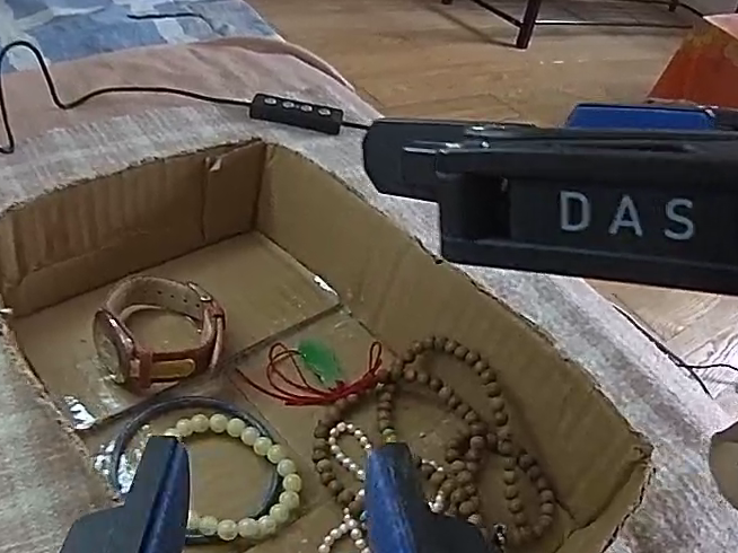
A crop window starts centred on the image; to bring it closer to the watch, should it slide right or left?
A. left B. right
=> A.
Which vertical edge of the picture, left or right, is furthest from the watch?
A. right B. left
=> A.
